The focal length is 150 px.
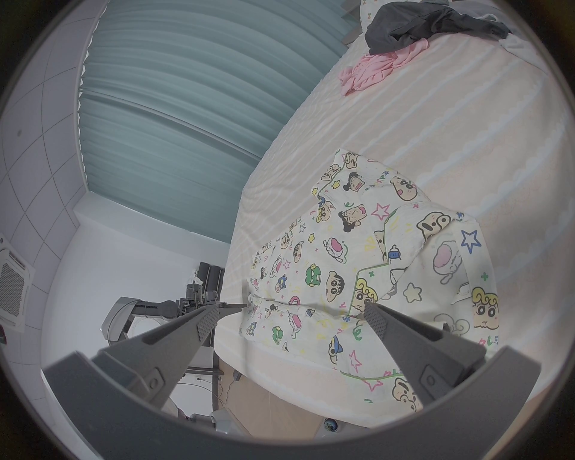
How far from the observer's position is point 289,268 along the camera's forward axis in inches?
15.44

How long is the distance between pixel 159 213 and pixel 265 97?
2.14 meters

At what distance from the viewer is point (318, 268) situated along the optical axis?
30.3 cm

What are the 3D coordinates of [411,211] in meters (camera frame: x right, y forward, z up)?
(0.155, 0.160, 0.024)

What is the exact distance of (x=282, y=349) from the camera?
0.27 meters

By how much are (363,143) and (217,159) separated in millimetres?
1552

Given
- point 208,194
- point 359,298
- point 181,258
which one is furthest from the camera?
point 181,258

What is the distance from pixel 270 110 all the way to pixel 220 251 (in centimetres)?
214.4

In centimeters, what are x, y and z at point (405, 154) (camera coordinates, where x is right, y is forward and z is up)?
(20.0, 20.7, 12.8)

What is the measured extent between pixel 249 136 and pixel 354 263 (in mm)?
1493

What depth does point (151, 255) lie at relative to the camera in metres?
1.79

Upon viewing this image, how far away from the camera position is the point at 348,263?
24.9 cm

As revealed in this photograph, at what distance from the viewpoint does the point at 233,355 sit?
490 mm

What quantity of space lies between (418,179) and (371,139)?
0.16 m

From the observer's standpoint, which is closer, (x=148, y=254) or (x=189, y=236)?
(x=148, y=254)

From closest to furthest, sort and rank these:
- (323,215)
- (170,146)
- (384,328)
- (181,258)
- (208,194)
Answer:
(384,328) → (323,215) → (170,146) → (208,194) → (181,258)

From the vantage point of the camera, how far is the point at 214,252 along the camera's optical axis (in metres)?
2.38

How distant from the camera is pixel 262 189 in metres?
0.87

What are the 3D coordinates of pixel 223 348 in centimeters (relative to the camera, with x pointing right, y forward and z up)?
(-30.6, 60.2, -56.5)

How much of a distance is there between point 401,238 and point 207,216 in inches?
90.73

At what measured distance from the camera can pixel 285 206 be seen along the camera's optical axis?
21.01 inches

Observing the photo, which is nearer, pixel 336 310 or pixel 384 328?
pixel 384 328

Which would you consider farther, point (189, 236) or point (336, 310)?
point (189, 236)
